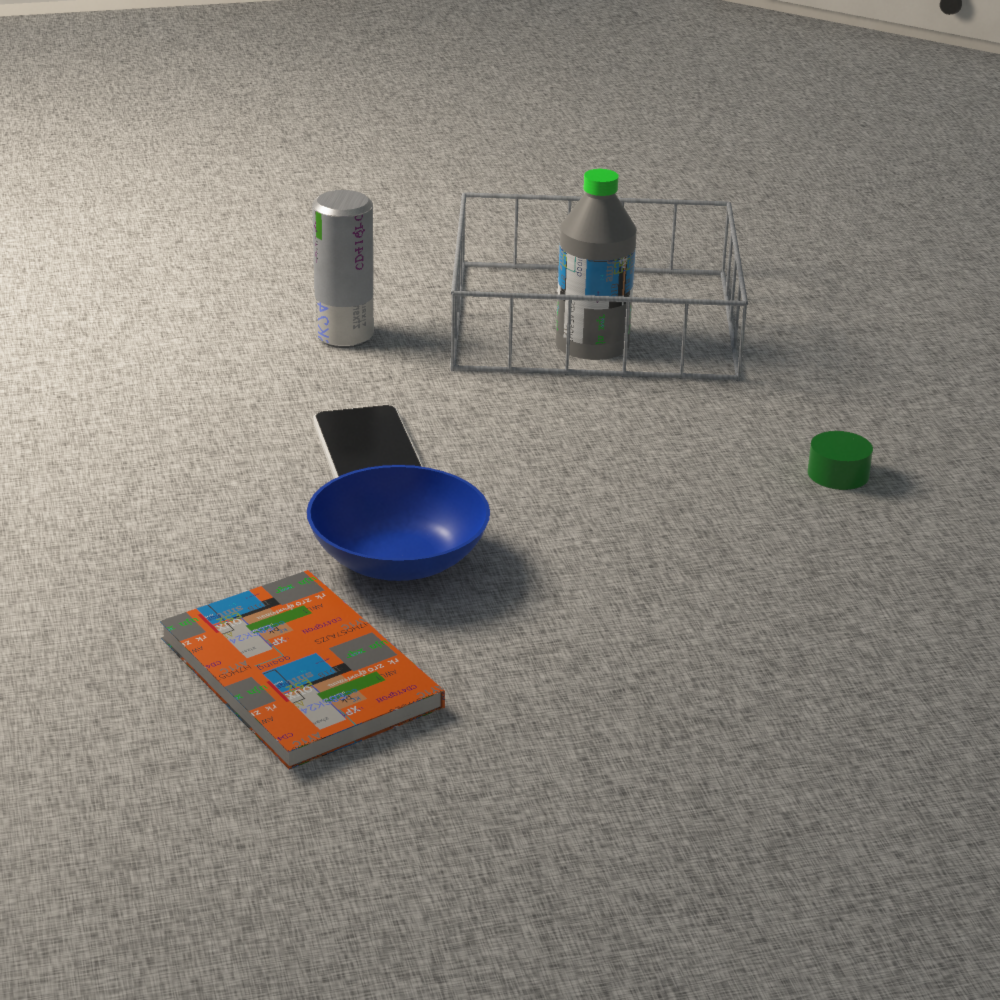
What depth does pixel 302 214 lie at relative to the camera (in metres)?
2.150

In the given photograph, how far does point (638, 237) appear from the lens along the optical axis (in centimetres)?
212.1

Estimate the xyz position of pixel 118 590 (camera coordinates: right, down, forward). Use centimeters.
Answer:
(-28.1, 6.7, 154.9)

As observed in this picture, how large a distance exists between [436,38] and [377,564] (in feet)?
4.170

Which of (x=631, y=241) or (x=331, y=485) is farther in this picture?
(x=631, y=241)

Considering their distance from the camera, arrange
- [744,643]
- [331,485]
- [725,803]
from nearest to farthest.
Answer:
[725,803] → [744,643] → [331,485]

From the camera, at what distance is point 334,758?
138.5 centimetres

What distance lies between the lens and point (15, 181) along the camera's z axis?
7.234 feet

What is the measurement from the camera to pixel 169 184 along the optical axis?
7.245ft

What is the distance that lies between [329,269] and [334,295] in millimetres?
25

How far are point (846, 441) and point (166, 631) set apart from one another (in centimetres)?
58.3

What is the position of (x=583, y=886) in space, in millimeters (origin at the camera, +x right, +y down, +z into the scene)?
(51, 236, 1284)

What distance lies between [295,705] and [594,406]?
0.508 metres

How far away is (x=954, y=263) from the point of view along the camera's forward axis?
2.086 meters

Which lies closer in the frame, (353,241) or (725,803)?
(725,803)

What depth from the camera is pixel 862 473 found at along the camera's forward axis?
1.699 meters

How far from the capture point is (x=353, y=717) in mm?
1399
